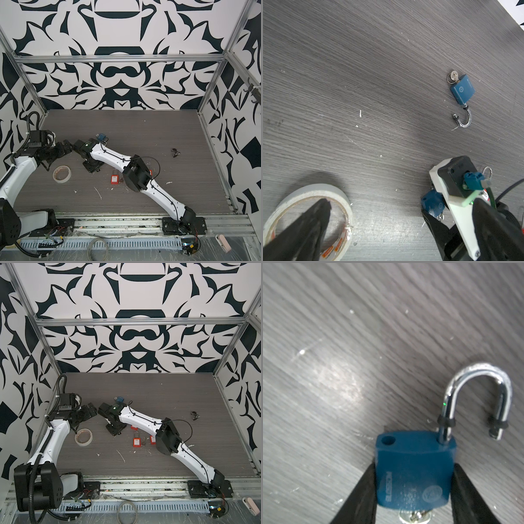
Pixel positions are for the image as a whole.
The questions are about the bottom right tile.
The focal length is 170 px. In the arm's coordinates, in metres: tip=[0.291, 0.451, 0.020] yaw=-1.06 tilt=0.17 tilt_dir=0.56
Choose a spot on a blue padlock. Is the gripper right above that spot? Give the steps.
Blue padlock: pixel (414, 473)
Going straight down, the gripper lands at: (414, 471)
Gap right in the image ≈ 0.000 m
Gap up in the image ≈ 0.013 m
Image right, in the arm's axes = (cos(yaw), sin(yaw)) = (cos(-1.06), sin(-1.06)) = (0.489, -0.872)
Image up, in the arm's axes = (-sin(yaw), cos(yaw)) = (0.872, 0.489)
Move = gap right * image right + gap up * image up = 0.000 * (0.489, -0.872) + 0.013 * (0.872, 0.489) = (0.011, 0.006) m
New position = tip + move = (0.291, 0.451) + (0.011, 0.006) = (0.302, 0.457) m
Length of the move = sqrt(0.011^2 + 0.006^2) = 0.013 m
Lined up (within 0.02 m)? 0.013 < 0.02, so yes
